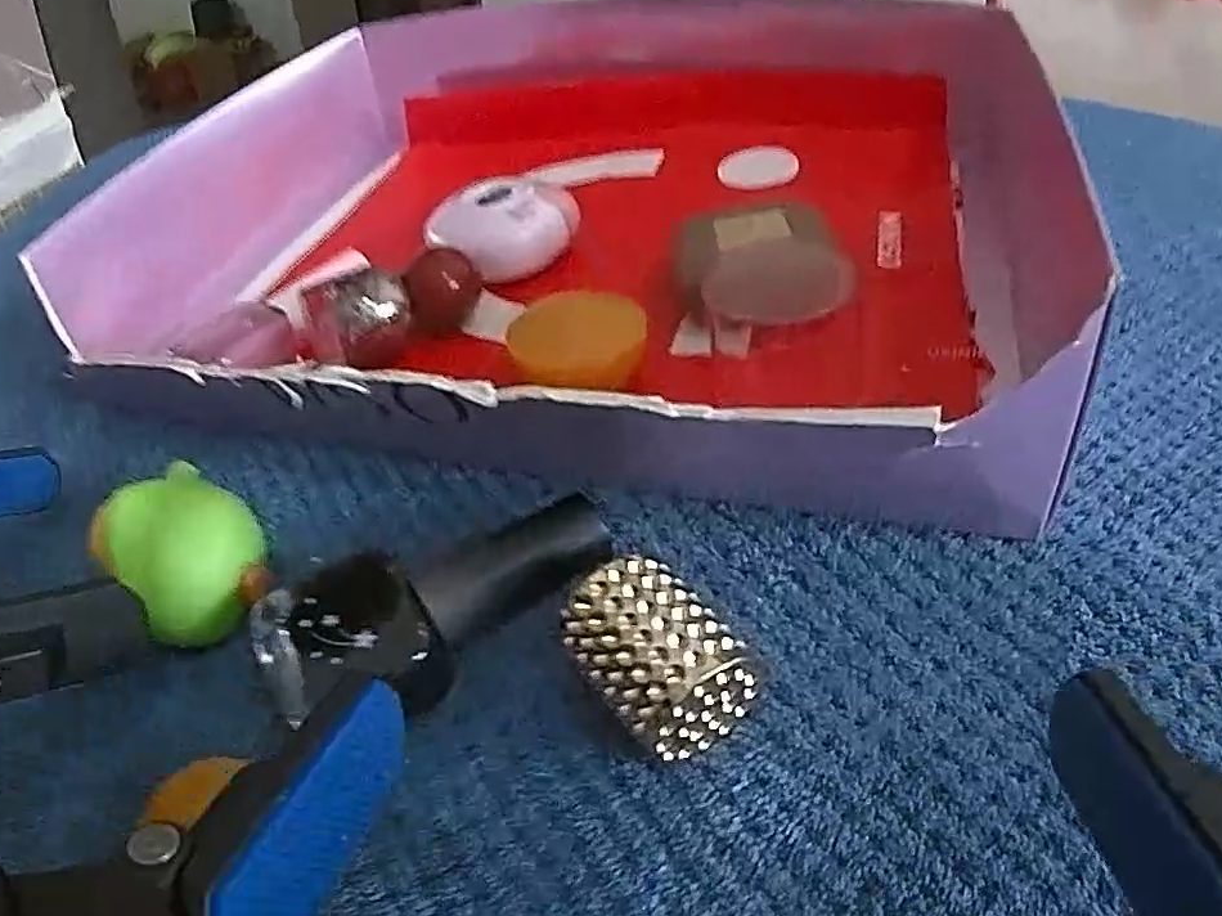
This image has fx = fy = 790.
Of the orange disc at pixel (578, 338) and the gold studded cylinder at pixel (661, 676), the one sitting further away is the orange disc.
The true length of the gold studded cylinder at pixel (661, 676), not its pixel size, is 3.8 cm.
As far as I can tell, the brown compact at pixel (762, 268) is 21.4 cm from the camera.
The distance from the camera to the white round case at pixel (501, 229) is 24.0 cm.
To fit around the gold studded cylinder at pixel (661, 676), the fingers should spread 2.5 cm.
The distance from the orange disc at pixel (578, 338) to the gold studded cylinder at pixel (661, 676) is 10.2 cm.
The Euclidean distance from the white round case at pixel (501, 229) to the brown compact at pixel (762, 268) measures 8.8 cm.
